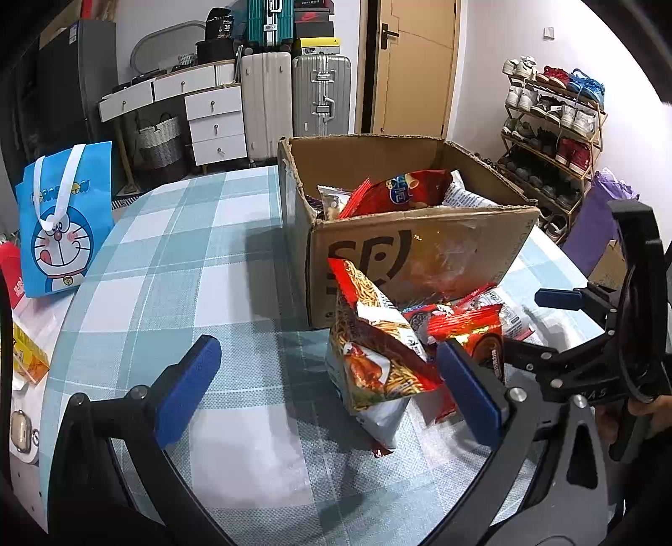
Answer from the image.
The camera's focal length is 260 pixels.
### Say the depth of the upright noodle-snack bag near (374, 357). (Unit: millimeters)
105mm

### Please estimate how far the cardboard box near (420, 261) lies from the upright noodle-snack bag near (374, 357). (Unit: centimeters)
8.9cm

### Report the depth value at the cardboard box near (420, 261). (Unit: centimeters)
17.0cm

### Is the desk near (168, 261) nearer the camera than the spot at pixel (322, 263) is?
No

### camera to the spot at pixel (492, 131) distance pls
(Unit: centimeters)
180.9cm

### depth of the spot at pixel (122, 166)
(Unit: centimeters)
135.4cm

